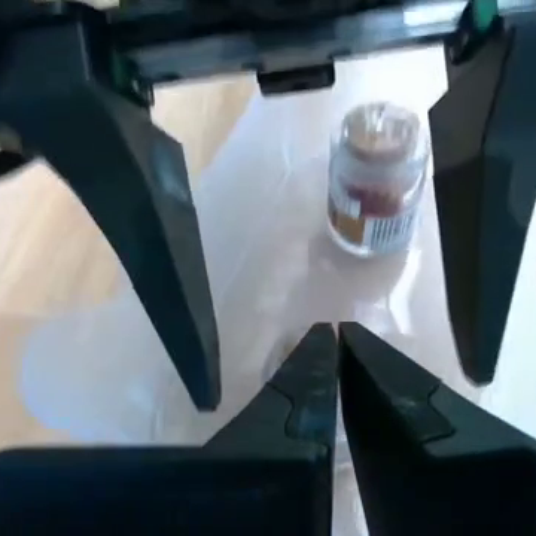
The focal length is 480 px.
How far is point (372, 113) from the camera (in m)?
0.193
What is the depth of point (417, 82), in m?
0.301
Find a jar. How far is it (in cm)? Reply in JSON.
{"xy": [378, 176], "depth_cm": 18.4}
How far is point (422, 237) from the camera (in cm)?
23.4
